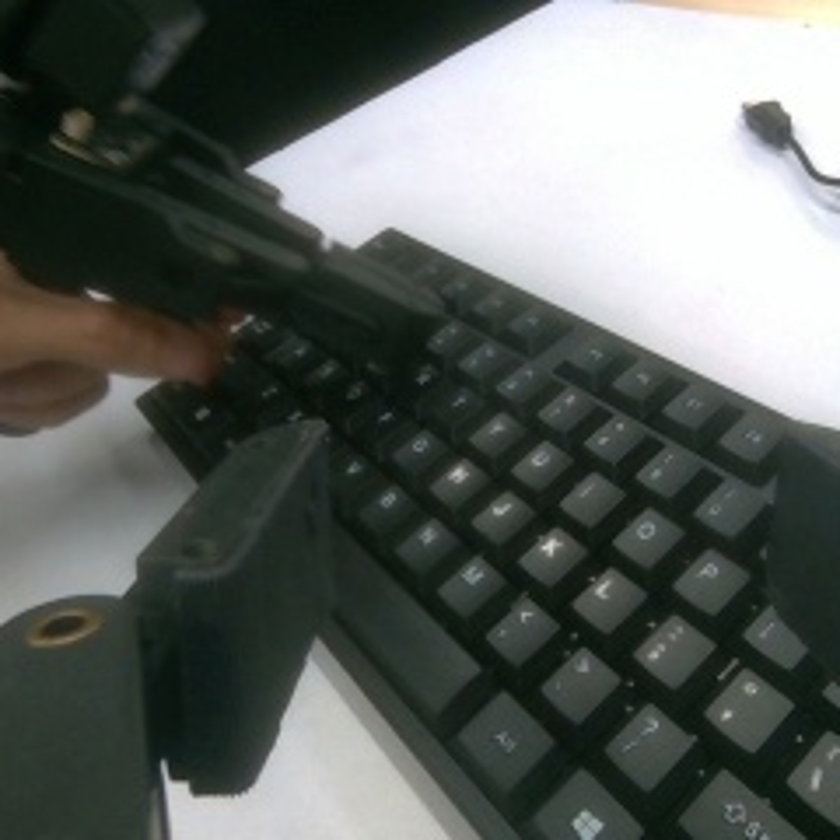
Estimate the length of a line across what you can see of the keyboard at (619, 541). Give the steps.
Physical size ≈ 12.5 cm
Edges: (389, 724), (779, 415)
Size in pixels = √((779 - 389)² + (724 - 415)²) = 498 px
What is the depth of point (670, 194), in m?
0.329
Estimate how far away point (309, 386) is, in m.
0.257
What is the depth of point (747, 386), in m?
0.241
